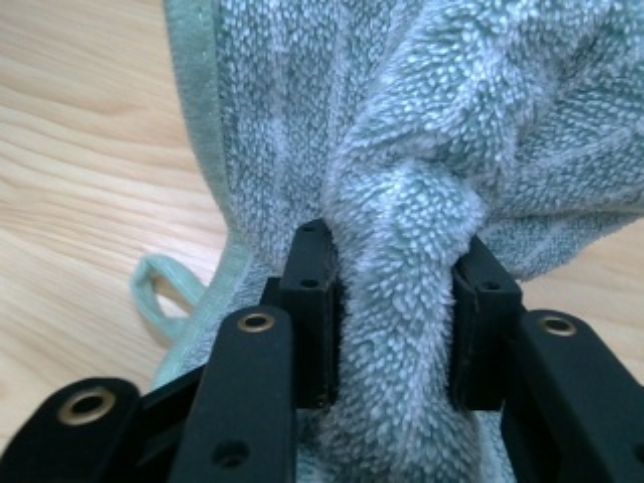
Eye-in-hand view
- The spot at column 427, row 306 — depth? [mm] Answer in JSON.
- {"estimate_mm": 77}
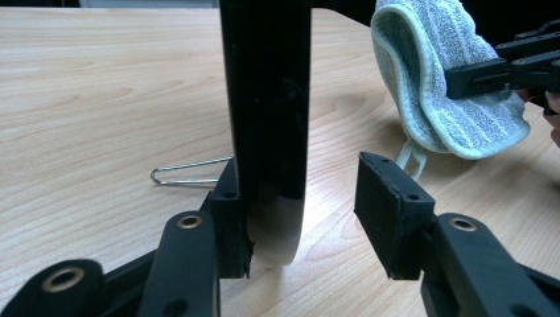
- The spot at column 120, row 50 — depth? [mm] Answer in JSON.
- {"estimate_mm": 322}
